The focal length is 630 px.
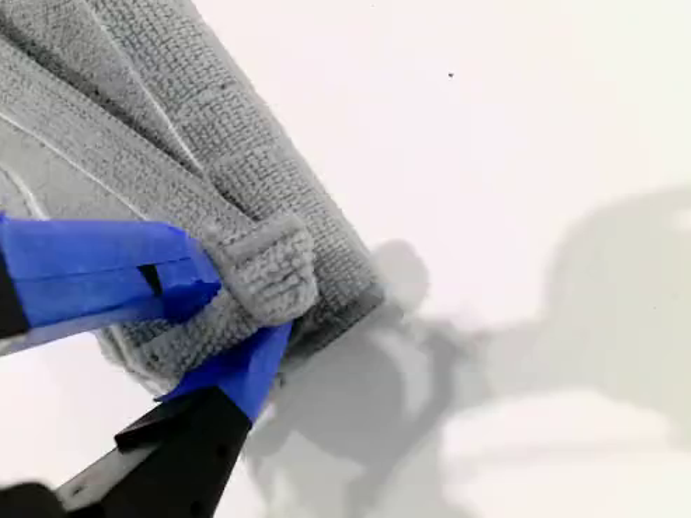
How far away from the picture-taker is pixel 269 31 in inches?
6.64

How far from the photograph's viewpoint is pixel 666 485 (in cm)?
14.7

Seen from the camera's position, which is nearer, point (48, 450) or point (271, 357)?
point (271, 357)

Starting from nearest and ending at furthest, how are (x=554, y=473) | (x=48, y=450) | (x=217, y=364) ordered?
(x=217, y=364), (x=554, y=473), (x=48, y=450)

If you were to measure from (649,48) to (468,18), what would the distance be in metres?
0.04

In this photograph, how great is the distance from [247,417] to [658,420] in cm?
9.5

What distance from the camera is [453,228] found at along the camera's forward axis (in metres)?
0.16

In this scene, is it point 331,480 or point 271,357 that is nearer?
point 271,357

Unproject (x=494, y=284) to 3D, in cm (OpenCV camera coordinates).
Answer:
(3.7, 0.6, 16.1)

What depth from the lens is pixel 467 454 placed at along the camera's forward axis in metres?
0.16

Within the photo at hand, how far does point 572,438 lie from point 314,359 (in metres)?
0.07

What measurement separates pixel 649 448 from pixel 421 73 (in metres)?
0.10

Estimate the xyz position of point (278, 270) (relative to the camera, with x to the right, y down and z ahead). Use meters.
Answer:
(-0.014, 0.003, 0.133)

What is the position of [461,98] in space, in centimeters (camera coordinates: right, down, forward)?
(2.8, -3.9, 15.3)

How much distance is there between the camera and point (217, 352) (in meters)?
0.13

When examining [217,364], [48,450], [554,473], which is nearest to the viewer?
[217,364]

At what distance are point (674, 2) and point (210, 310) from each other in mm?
115

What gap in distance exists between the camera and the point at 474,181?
0.516 ft

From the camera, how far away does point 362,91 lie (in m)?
0.16

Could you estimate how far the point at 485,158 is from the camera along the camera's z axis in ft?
0.51

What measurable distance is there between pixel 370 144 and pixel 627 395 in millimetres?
86

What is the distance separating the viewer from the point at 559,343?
15.7 centimetres
